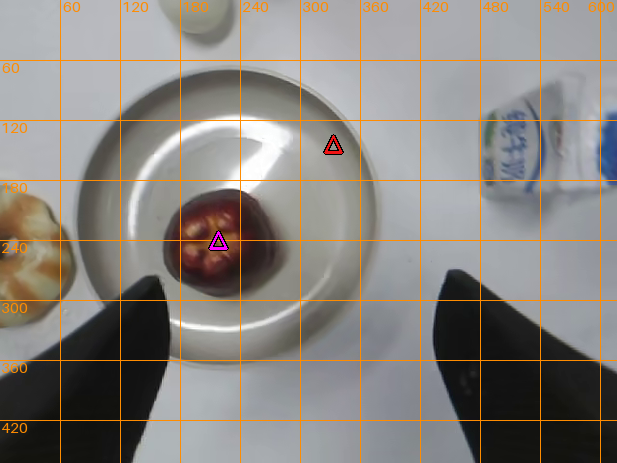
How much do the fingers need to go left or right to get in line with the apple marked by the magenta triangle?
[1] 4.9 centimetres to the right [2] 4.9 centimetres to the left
[2] 4.9 centimetres to the left
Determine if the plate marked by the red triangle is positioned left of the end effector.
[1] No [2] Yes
[1] No
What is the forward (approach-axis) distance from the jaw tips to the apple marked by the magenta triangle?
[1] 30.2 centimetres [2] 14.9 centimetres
[2] 14.9 centimetres
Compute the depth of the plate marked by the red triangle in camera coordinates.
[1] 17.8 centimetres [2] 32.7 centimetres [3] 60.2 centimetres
[2] 32.7 centimetres
